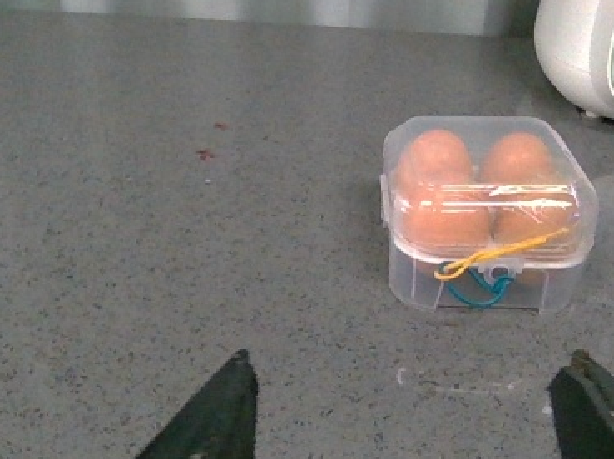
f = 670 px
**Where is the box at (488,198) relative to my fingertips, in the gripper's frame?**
right by 0.059 metres, down by 0.070 metres, forward by 0.197 metres

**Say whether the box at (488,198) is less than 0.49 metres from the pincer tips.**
yes

